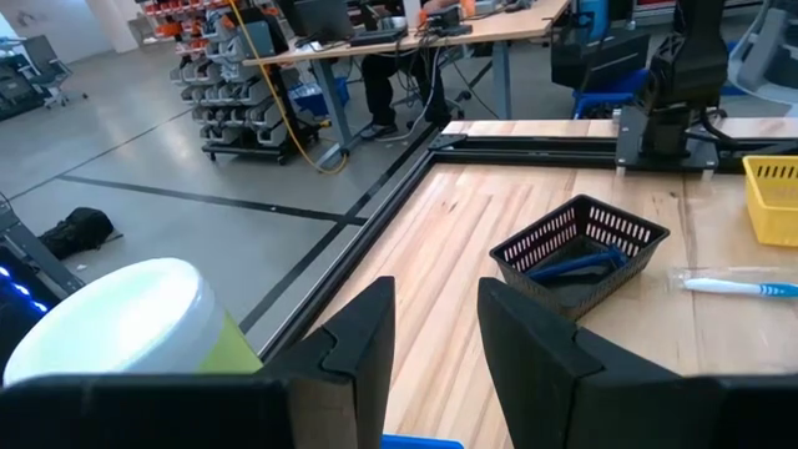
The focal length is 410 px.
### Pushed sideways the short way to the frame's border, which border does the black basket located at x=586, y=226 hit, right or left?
right

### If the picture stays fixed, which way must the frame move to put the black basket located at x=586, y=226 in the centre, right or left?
right

